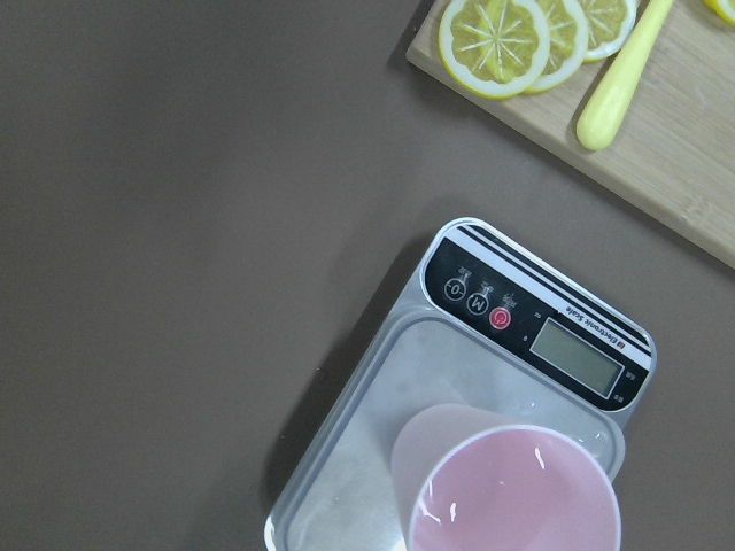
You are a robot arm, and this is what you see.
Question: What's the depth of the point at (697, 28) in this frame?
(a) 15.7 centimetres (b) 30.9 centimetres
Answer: b

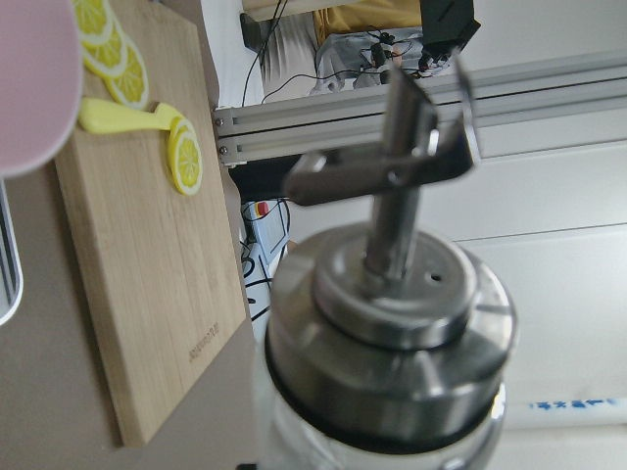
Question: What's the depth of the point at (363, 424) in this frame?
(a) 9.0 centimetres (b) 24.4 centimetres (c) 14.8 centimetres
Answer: c

